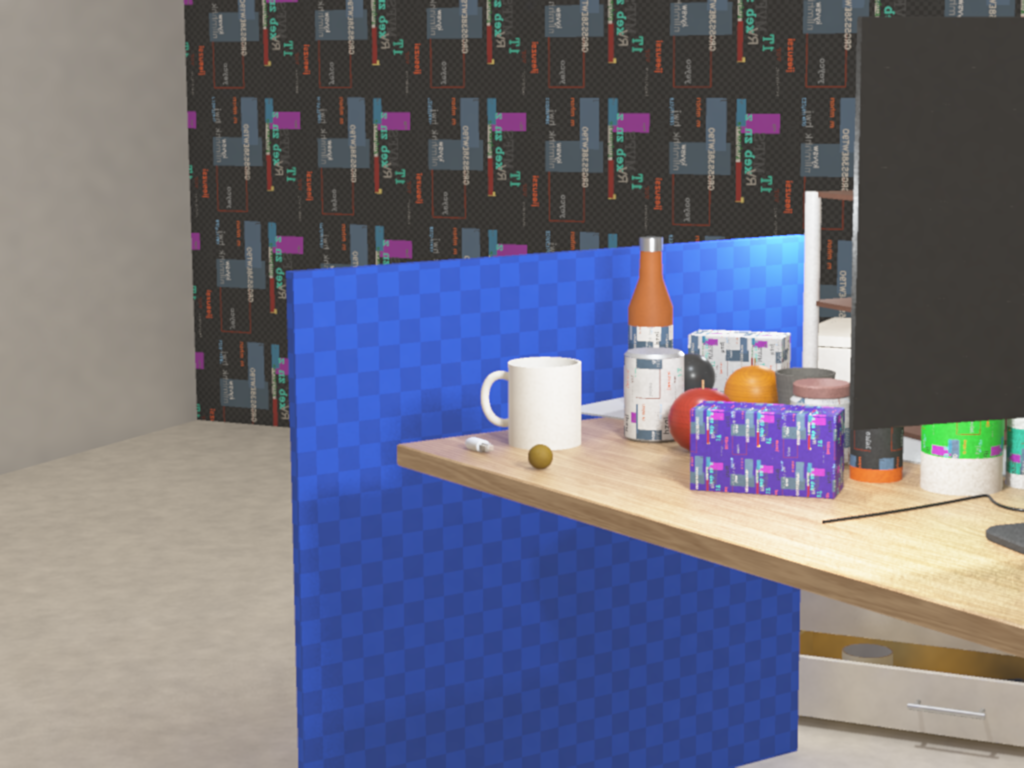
Prompt: What depth does the camera see the box at (x=767, y=449) at? Tell me briefly.
Response: Approximately 7.0 ft.

Prompt: distance camera the plug at (x=478, y=445)
Tell me briefly.
Response: The plug at (x=478, y=445) sits about 7.8 ft away.

Prompt: Relative to the point at (x=1017, y=511), how far back does the point at (x=501, y=402) sit? Tell me briefly.
Response: Something like 2.5 ft.

